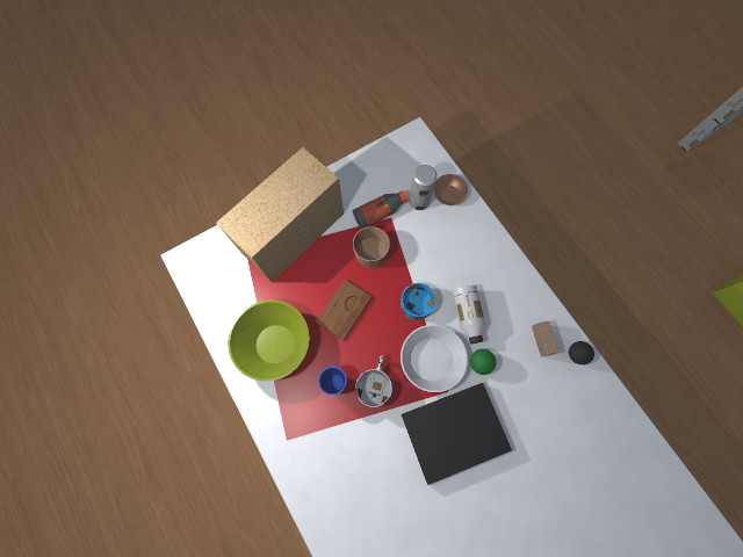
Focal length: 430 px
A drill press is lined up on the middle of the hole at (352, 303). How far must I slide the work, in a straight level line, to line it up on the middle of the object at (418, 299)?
15.1 cm
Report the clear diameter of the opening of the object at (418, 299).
7.3 cm
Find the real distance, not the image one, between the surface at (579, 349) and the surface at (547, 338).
7.1 cm
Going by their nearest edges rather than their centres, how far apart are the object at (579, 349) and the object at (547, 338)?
3.0 cm
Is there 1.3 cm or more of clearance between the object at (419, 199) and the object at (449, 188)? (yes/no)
no
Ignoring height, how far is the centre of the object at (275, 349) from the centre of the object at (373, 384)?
24.5 cm
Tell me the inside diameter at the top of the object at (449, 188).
8.3 cm
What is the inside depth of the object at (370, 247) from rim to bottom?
5.7 cm
